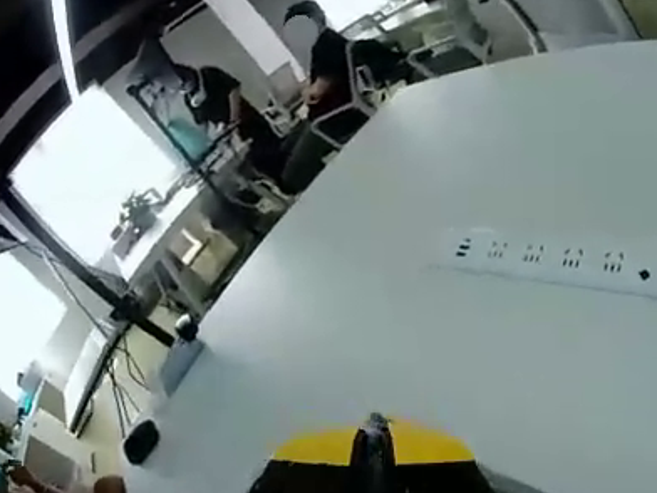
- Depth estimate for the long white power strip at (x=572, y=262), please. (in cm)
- Roughly 27.0 cm from the viewpoint.
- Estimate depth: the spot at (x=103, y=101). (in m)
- 3.523 m or so.
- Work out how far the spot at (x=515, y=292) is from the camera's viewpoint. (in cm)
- It's roughly 29.3 cm from the lens.
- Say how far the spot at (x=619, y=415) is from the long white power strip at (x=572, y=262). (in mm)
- I'd say 152 mm.
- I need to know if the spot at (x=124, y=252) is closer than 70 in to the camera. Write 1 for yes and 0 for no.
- 0
